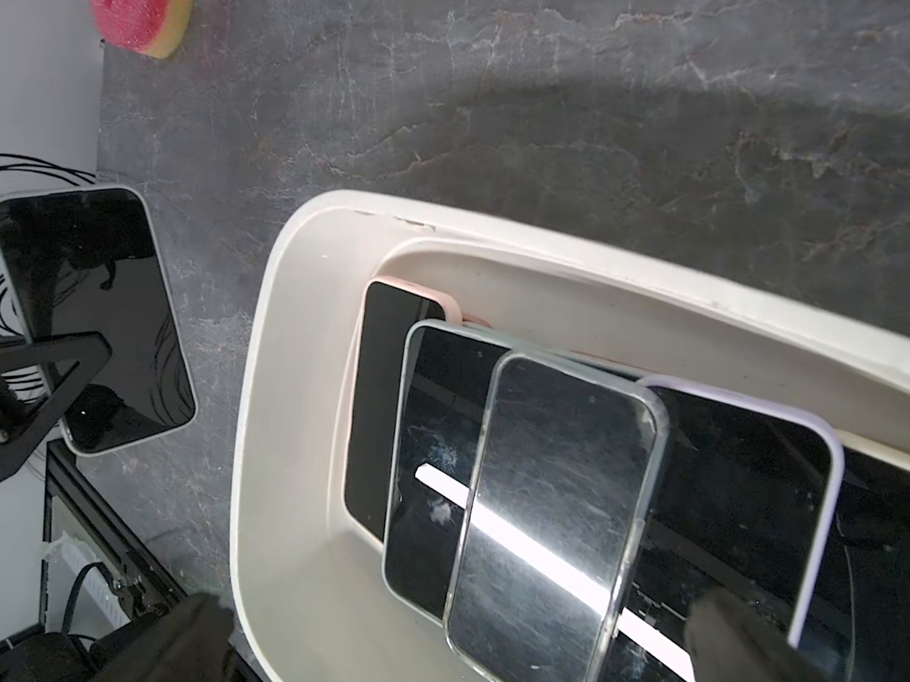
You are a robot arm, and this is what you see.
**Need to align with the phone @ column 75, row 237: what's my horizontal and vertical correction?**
224 mm to the left and 4 mm up

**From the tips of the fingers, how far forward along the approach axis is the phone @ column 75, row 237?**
216 mm

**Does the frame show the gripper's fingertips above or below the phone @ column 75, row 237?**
below

